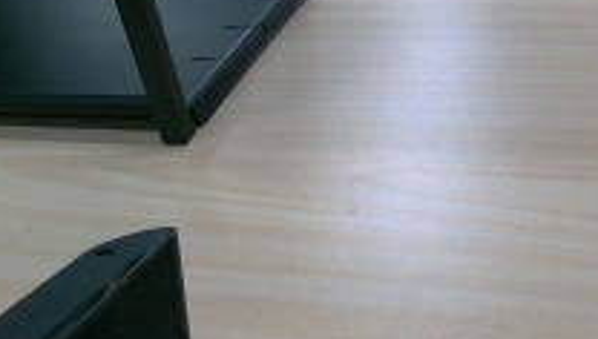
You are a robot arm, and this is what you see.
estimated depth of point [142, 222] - 8.8 inches.
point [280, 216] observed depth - 8.5 inches.
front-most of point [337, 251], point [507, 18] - Point [337, 251].
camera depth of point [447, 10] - 14.2 inches.
